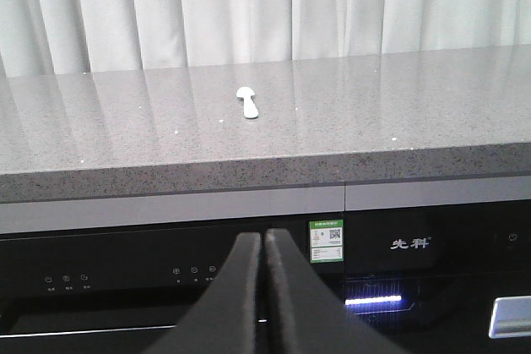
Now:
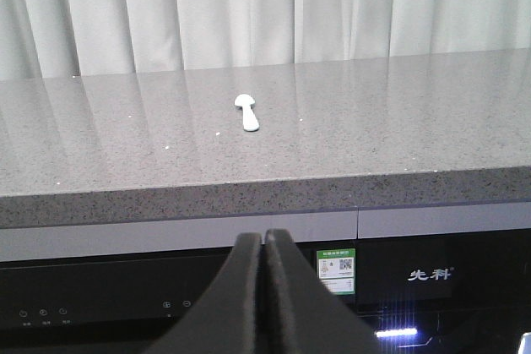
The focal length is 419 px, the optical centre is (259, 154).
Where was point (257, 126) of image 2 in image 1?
[257, 114]
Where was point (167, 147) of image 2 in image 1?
[176, 132]
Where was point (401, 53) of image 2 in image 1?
[392, 50]
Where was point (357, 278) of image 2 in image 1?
[345, 246]
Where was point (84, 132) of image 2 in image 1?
[100, 120]
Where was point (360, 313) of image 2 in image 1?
[349, 279]
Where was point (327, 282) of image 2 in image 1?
[318, 250]
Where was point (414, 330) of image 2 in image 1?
[399, 297]
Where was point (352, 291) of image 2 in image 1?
[341, 259]
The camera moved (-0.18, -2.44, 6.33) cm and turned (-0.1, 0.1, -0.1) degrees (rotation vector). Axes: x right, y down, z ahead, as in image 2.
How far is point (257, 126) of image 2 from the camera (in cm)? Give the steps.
Same point in image 1: (257, 114)
Lens distortion: small
Corrected for the turn = (257, 114) rotated by (0.1, -0.1, 0.1) degrees = (256, 113)
Parallax in y = 113 − 126 = -13 px
Pixels from centre = 113 − 154 = -41 px
Depth = (focal length × move down − pixels from centre × move ahead) / parallax = (419 × (-2.44) − (-41) × 6.33) / (-13) = (-1022.36 − (-259.53)) / (-13) = -762.83 / (-13) = 58.7 cm
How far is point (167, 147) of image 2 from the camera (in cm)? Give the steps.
Same point in image 1: (176, 132)
Lens distortion: small
Corrected for the turn = (176, 132) rotated by (0.1, -0.1, 0.1) degrees = (175, 131)
Parallax in y = 131 − 147 = -16 px
Pixels from centre = 131 − 154 = -23 px
Depth = (focal length × move down − pixels from centre × move ahead) / parallax = (419 × (-2.44) − (-23) × 6.33) / (-16) = (-1022.36 − (-145.59)) / (-16) = -876.77 / (-16) = 54.8 cm
